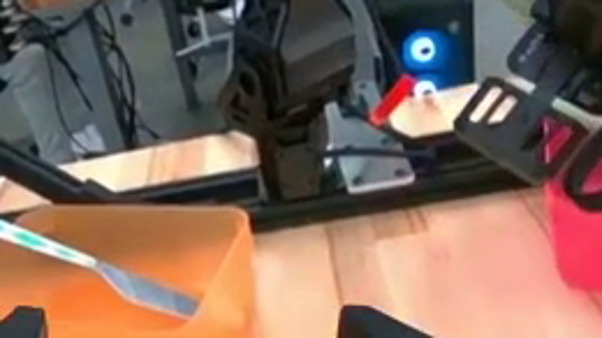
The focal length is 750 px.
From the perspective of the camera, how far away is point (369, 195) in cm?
59.3

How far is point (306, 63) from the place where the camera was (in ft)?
1.711

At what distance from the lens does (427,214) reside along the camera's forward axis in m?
0.589

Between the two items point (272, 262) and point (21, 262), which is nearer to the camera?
point (21, 262)

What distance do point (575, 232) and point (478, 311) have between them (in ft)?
0.235

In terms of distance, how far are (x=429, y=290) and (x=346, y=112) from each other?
0.681 feet

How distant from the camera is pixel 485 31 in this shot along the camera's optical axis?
299.6 cm

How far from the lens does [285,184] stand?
58.9 cm

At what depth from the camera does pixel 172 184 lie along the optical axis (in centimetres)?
66.5

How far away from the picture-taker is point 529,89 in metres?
0.397

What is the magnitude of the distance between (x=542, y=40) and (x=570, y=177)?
67mm

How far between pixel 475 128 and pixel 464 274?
0.146 metres

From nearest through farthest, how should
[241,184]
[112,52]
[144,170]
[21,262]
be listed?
[21,262], [241,184], [144,170], [112,52]

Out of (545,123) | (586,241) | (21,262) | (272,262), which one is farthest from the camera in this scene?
(272,262)

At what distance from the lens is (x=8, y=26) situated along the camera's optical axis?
1.676 m

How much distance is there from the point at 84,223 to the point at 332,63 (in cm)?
21.4

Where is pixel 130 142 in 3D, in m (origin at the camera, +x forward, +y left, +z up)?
(1.786, 0.412, 0.066)

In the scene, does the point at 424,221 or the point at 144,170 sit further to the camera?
the point at 144,170

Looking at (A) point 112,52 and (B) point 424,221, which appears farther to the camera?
(A) point 112,52

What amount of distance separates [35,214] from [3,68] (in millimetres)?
1313

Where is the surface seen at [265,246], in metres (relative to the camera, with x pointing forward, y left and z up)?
(0.586, 0.029, -0.060)

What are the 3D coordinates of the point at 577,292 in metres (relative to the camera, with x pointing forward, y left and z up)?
(0.491, -0.162, -0.075)

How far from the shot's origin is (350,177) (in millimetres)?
608
